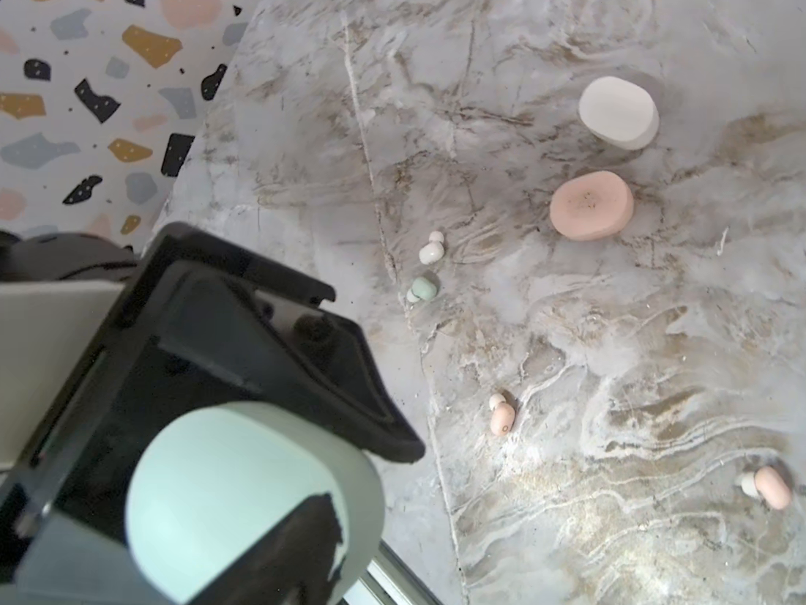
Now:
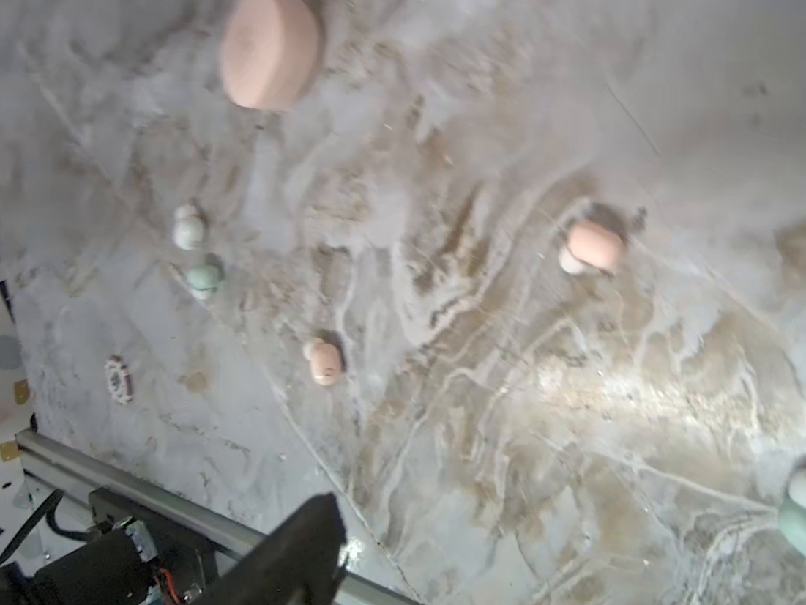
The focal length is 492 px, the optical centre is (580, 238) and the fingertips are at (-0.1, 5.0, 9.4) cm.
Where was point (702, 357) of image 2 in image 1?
out of view
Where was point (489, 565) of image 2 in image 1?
out of view
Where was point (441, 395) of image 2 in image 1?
[586, 499]
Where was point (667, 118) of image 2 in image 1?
out of view
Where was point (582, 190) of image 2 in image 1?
[774, 444]
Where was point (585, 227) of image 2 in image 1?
[768, 469]
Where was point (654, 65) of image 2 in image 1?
out of view
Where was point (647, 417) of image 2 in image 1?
out of view
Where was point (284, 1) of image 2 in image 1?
[628, 194]
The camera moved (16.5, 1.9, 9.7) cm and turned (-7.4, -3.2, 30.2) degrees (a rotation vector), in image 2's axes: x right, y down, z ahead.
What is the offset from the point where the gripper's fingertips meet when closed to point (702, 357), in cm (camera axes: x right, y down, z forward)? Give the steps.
Match in image 1: out of view, so can't triangulate
Depth ≈ 18.5 cm
Right of the camera ≈ 4.6 cm
Down from the camera ≈ 4.2 cm
From the fingertips = (right, down, depth) - fingertips = (4.6, 4.2, 18.5) - (-0.1, 5.0, 9.4) = (4.7, -0.8, 9.1) cm
Between the fingers? no
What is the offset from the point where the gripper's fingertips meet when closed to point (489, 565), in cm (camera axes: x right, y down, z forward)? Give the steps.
Match in image 1: out of view, so can't triangulate
Depth ≈ 25.1 cm
Right of the camera ≈ -4.7 cm
Down from the camera ≈ 15.7 cm
From the fingertips = (right, down, depth) - fingertips = (-4.7, 15.7, 25.1) - (-0.1, 5.0, 9.4) = (-4.6, 10.7, 15.7) cm
Between the fingers? no
